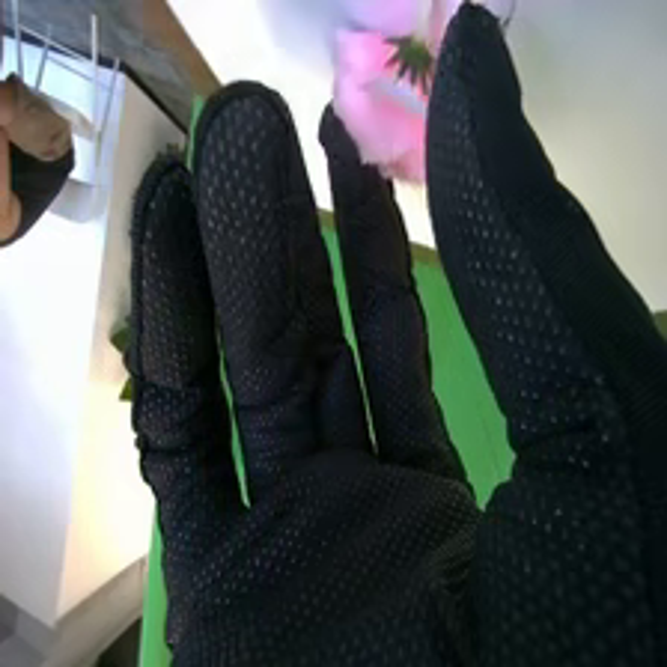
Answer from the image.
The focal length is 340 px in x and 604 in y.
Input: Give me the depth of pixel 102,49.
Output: Depth: 201.3 centimeters.
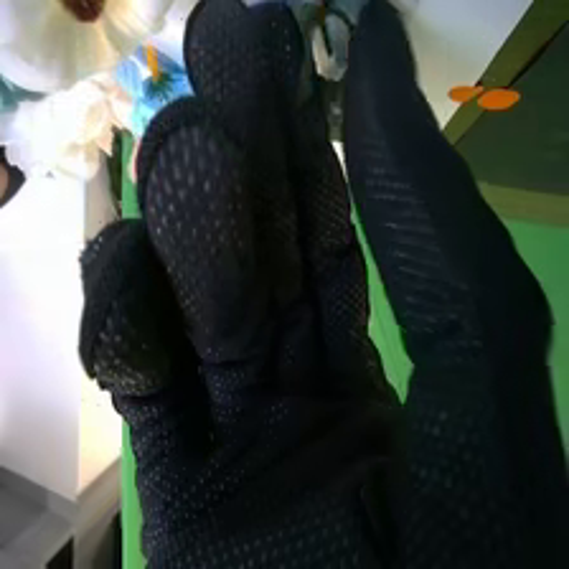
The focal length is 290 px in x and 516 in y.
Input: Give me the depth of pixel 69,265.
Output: Depth: 225.6 centimeters.
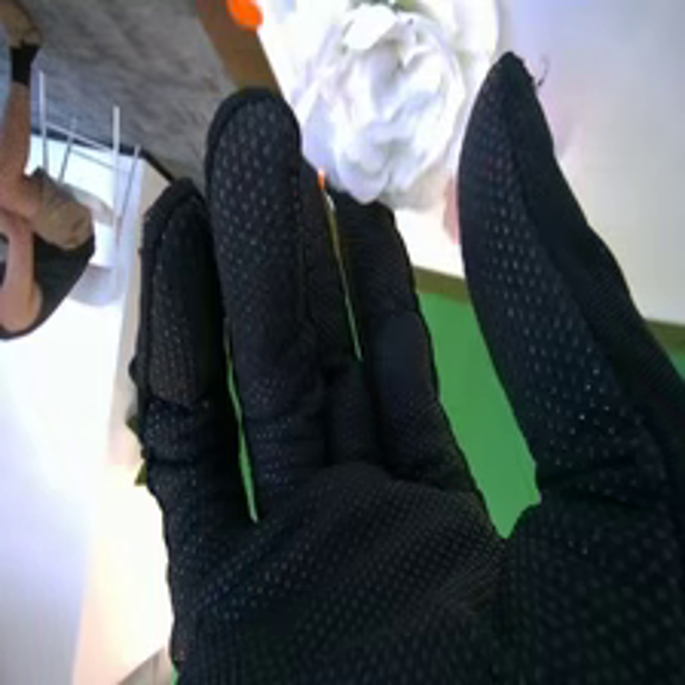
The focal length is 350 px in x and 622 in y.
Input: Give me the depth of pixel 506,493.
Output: Depth: 63.4 centimeters.
